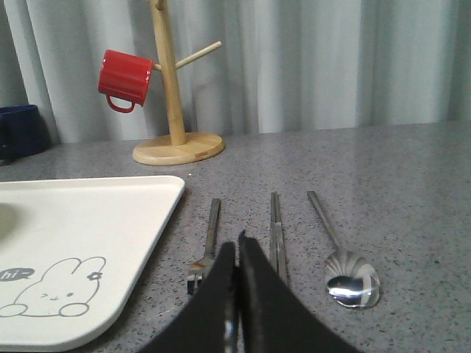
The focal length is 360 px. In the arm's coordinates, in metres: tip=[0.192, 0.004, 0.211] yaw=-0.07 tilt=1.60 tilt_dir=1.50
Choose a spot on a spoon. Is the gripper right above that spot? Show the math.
Spoon: at (352, 279)
Where the gripper would land: below the image
Offset right in the image ≈ 0.069 m
Offset up in the image ≈ 0.112 m
Image right, in the arm's axes = (cos(yaw), sin(yaw)) = (cos(-0.07), sin(-0.07)) = (0.998, -0.070)
Image up, in the arm's axes = (-sin(yaw), cos(yaw)) = (0.070, 0.998)
Move = offset right · image right + offset up · image up = 0.069 · (0.998, -0.070) + 0.112 · (0.070, 0.998) = (0.077, 0.107) m
New position = tip + move = (0.192, 0.004) + (0.077, 0.107) = (0.269, 0.111) m
Distance to move = √(0.077² + 0.107²) = 0.132 m
Lined up (within 0.02 m)? 0.132 ≥ 0.02, so no
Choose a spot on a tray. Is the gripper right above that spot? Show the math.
Tray: at (79, 238)
Where the gripper would land: below the image
Offset right in the image ≈ -0.163 m
Offset up in the image ≈ 0.208 m
Image right, in the arm's axes = (cos(yaw), sin(yaw)) = (cos(-0.07), sin(-0.07)) = (0.998, -0.070)
Image up, in the arm's axes = (-sin(yaw), cos(yaw)) = (0.070, 0.998)
Move = offset right · image right + offset up · image up = -0.163 · (0.998, -0.070) + 0.208 · (0.070, 0.998) = (-0.148, 0.219) m
New position = tip + move = (0.192, 0.004) + (-0.148, 0.219) = (0.044, 0.223) m
Distance to move = √((-0.148)² + 0.219²) = 0.264 m
Lined up (within 0.02 m)? 0.264 ≥ 0.02, so no
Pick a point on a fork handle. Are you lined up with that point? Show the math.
Fork handle: at (210, 248)
Where the gripper would land: below the image
Offset right in the image ≈ -0.034 m
Offset up in the image ≈ 0.176 m
Image right, in the arm's axes = (cos(yaw), sin(yaw)) = (cos(-0.07), sin(-0.07)) = (0.998, -0.070)
Image up, in the arm's axes = (-sin(yaw), cos(yaw)) = (0.070, 0.998)
Move = offset right · image right + offset up · image up = -0.034 · (0.998, -0.070) + 0.176 · (0.070, 0.998) = (-0.022, 0.178) m
New position = tip + move = (0.192, 0.004) + (-0.022, 0.178) = (0.170, 0.182) m
Distance to move = √((-0.022)² + 0.178²) = 0.179 m
Lined up (within 0.02 m)? 0.179 ≥ 0.02, so no
